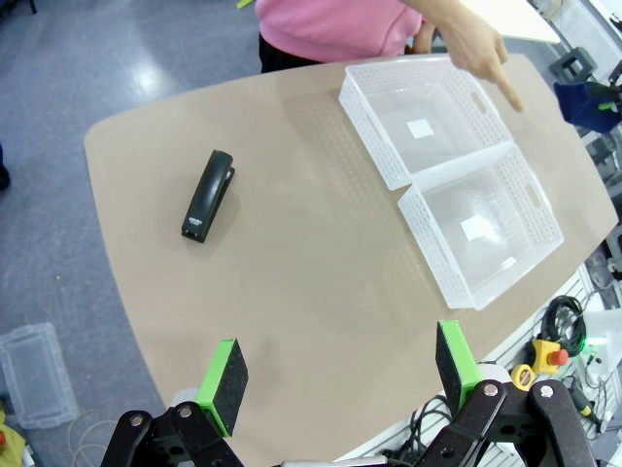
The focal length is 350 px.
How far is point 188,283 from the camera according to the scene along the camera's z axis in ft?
1.449

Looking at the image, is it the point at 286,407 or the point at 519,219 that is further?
the point at 519,219

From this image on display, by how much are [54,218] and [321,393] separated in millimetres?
1378

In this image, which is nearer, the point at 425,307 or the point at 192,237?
the point at 192,237

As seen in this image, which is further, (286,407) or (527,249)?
(527,249)

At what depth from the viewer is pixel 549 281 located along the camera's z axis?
24.12 inches

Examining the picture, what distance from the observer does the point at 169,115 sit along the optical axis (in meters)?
0.503

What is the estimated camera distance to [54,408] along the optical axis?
99.1 centimetres

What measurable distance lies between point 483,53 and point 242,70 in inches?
60.97

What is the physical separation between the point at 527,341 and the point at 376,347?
49.6 centimetres

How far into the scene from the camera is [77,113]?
1366 millimetres

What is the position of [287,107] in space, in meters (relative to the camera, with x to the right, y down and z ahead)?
(-0.042, -0.220, 0.562)

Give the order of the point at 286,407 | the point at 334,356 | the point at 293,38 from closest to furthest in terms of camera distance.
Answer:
the point at 286,407, the point at 334,356, the point at 293,38

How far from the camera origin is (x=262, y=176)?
20.25 inches

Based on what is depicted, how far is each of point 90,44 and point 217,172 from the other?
1.851 meters

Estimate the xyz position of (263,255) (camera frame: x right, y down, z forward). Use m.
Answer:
(-0.066, 0.023, 0.480)

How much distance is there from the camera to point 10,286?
1.075 m

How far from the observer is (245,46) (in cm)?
172.6

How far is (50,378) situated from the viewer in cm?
102.2

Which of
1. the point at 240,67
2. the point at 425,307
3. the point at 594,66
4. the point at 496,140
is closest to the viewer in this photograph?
the point at 425,307

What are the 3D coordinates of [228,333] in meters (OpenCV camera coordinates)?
(-0.108, 0.122, 0.437)

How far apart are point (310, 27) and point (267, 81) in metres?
0.177

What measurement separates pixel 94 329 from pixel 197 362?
3.343 feet
